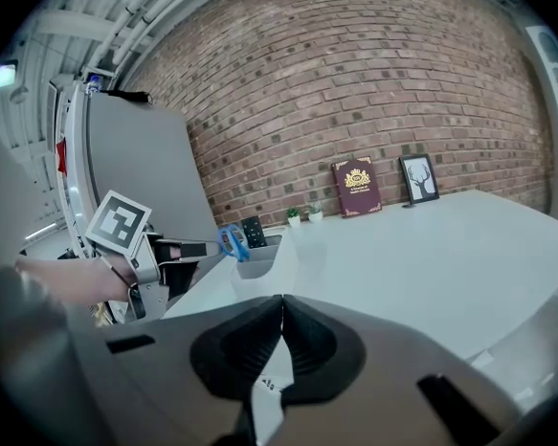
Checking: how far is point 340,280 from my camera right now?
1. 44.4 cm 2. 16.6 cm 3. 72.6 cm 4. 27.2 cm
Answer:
4
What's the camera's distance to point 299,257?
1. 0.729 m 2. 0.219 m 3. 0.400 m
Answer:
3
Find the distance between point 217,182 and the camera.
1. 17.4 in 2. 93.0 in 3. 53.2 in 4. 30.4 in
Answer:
4
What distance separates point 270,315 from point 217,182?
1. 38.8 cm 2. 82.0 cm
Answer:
2
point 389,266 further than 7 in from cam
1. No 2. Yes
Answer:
2
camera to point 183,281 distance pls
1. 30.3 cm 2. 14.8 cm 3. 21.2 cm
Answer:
3
